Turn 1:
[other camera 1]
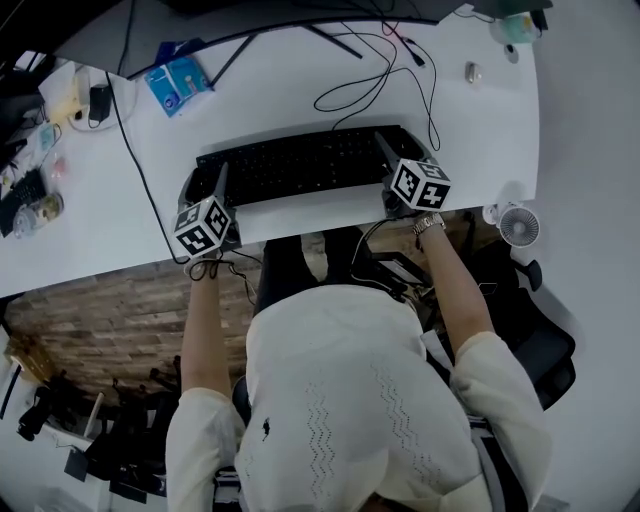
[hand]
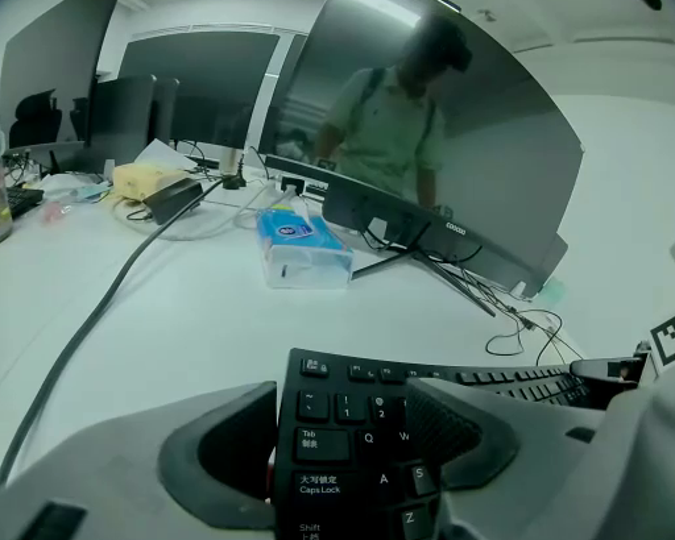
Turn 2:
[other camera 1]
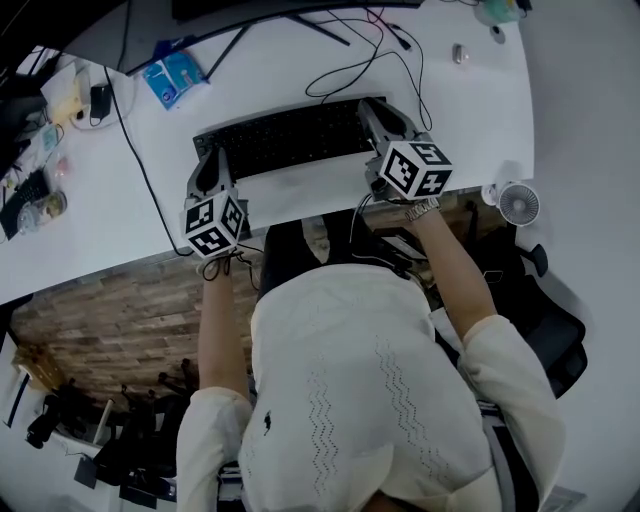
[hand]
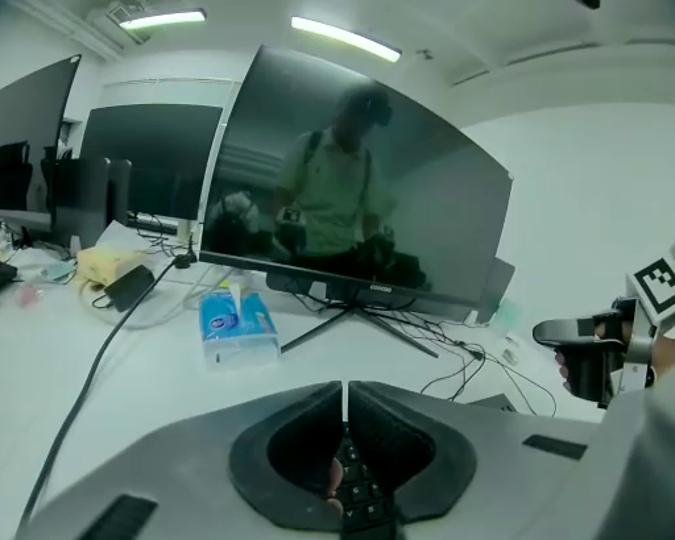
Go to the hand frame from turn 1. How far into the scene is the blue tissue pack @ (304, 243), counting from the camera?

About 202 mm from the camera.

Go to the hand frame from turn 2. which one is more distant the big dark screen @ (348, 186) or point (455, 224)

My answer is point (455, 224).

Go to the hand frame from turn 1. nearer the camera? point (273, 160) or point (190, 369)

point (190, 369)

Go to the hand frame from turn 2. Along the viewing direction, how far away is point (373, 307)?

It's roughly 500 mm from the lens.

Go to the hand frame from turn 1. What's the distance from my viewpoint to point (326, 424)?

It's about 80 mm away.

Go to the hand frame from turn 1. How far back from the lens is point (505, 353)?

237 mm, roughly.

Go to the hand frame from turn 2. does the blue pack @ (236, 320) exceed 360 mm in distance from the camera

nope

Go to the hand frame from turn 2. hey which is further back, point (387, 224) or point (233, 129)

Point (387, 224) is farther.

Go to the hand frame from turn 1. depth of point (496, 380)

Approximately 109 mm.

